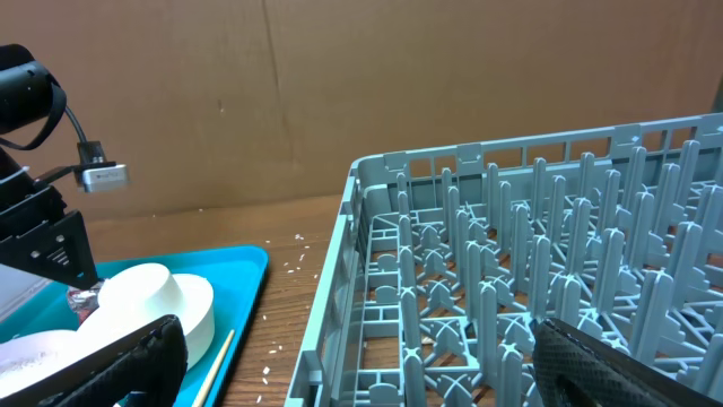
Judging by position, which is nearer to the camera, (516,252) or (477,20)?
(516,252)

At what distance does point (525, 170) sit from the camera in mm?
466

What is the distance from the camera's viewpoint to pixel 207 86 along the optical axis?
57.7cm

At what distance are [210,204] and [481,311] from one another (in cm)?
56.0

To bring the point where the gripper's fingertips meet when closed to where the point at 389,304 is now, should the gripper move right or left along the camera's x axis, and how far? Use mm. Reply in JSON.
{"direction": "right", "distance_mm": 31}

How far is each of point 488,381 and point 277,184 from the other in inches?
18.89

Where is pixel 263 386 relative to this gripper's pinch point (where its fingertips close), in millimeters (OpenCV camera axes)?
(-79, 119, 210)

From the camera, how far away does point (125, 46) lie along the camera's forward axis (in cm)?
55.7

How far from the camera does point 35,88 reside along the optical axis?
1.108 ft

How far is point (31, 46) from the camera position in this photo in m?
0.567

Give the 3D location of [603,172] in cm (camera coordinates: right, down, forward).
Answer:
(30.1, -3.6, 44.5)

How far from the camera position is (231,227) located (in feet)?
1.946

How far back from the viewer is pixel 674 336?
265 millimetres

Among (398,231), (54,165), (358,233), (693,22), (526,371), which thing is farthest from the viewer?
(54,165)

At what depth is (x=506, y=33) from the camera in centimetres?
52.1

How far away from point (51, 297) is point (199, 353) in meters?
0.286

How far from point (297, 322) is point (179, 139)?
419 mm

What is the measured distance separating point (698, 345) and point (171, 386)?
35.5 cm

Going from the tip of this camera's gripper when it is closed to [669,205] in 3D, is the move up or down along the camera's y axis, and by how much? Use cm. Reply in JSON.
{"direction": "up", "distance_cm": 3.1}

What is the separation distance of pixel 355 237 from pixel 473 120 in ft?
1.075

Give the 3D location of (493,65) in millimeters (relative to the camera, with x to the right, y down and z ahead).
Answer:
(201, -203, 541)

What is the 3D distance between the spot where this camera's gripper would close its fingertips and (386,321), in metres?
0.243

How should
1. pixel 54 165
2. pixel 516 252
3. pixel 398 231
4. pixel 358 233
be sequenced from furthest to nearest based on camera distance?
pixel 54 165 → pixel 398 231 → pixel 358 233 → pixel 516 252

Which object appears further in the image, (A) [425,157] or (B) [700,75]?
(B) [700,75]

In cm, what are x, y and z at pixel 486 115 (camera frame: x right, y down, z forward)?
(20.2, -13.5, 57.5)

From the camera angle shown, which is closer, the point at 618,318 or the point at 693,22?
the point at 618,318

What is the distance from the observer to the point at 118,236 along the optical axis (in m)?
0.628
